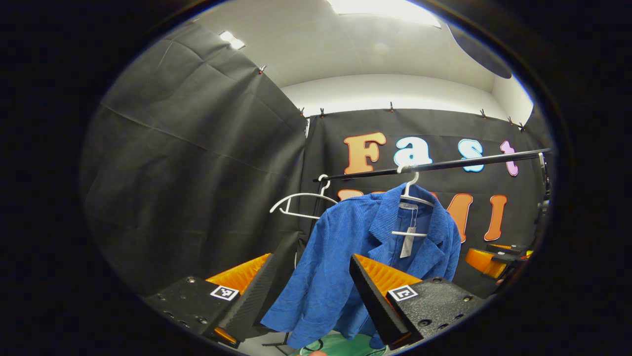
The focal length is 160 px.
the spot at pixel (367, 82) z-depth: 165 cm
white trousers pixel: not found
closer to viewer the blue corduroy jacket at pixel (340, 256) vs the spot at pixel (275, 163): the blue corduroy jacket at pixel (340, 256)
pixel of the dark rail: (444, 165)
range to the spot at pixel (312, 278): 31 cm
